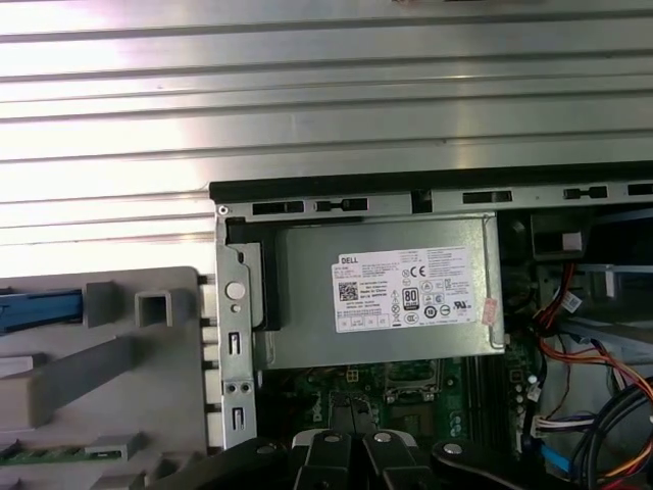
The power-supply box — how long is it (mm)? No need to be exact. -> 121 millimeters
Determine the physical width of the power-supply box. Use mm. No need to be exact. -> 77 millimeters
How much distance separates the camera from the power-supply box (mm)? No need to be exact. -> 221 millimeters
